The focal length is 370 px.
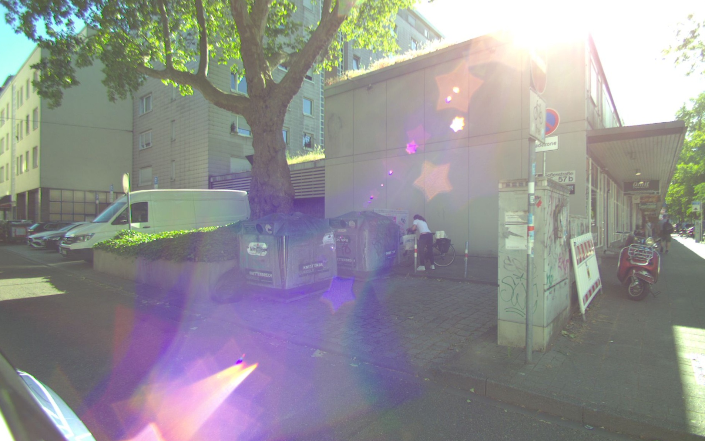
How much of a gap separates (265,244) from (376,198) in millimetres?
8440

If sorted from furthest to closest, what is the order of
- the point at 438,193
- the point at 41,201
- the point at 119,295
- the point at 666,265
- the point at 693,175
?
the point at 693,175 > the point at 41,201 > the point at 438,193 > the point at 119,295 > the point at 666,265

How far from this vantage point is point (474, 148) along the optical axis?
40.4 ft

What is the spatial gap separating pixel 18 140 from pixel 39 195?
22.2 feet

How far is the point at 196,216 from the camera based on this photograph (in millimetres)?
14460

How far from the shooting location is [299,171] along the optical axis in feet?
58.8

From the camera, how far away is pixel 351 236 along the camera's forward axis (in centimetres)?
872

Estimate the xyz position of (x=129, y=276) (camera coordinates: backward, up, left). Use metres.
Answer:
(-9.52, -1.41, 5.80)

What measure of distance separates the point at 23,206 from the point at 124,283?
3209 cm

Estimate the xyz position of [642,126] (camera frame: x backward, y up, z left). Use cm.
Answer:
(-978, 240, -757)

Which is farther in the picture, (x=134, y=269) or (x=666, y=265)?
(x=134, y=269)

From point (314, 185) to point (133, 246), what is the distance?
8.96 metres

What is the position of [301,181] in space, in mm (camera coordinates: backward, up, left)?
(-17704, 1825, 2444)

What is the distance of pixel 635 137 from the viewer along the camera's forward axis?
32.3 feet

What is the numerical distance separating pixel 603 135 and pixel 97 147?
107 ft

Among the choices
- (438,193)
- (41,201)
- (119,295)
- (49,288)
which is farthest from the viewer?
(41,201)

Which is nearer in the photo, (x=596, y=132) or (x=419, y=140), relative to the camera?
(x=596, y=132)

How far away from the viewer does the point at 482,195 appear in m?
12.1

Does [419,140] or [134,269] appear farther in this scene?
[419,140]

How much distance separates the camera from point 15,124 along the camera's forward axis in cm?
3233

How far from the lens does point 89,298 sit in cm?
750

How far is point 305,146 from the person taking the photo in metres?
29.3

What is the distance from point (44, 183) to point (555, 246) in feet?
105
